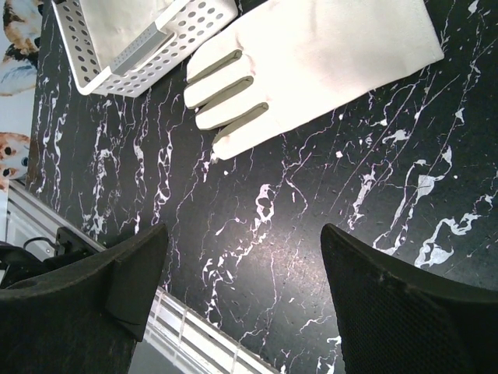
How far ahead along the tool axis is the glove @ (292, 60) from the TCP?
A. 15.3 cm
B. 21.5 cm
B
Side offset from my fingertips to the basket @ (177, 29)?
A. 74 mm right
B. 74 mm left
B
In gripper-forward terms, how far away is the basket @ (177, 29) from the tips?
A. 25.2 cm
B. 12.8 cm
A
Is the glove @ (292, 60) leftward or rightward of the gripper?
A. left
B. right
B
